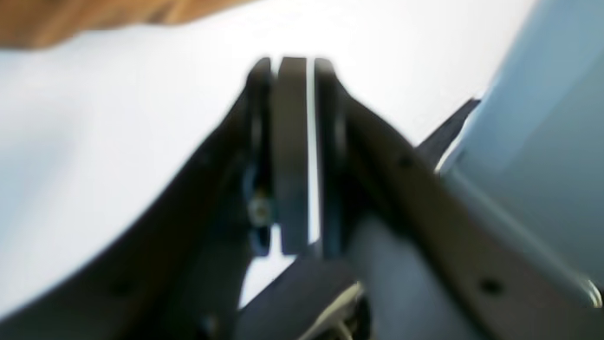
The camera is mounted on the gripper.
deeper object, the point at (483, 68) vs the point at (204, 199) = The point at (483, 68).
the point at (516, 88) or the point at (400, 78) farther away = The point at (516, 88).
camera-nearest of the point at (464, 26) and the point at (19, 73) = The point at (19, 73).
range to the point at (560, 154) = 33 inches.
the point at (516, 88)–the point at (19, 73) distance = 31 inches.
